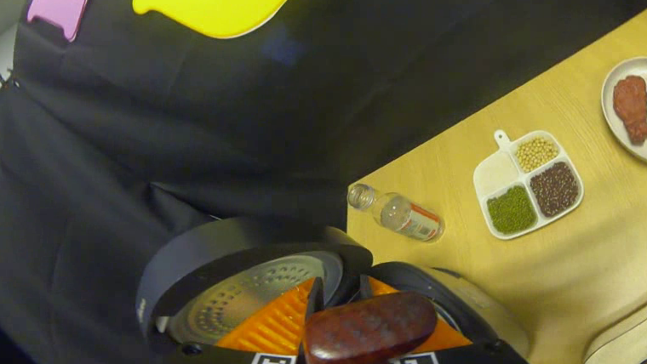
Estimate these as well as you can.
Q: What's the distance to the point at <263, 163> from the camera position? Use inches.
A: 26.2in.
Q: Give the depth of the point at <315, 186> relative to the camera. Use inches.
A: 28.5in.
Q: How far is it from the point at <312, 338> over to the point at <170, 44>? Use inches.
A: 23.2in.
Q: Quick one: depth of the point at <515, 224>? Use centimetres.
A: 32.4cm.
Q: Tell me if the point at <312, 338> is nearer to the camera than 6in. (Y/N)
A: Y.
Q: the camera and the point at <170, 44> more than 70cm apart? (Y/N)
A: N.
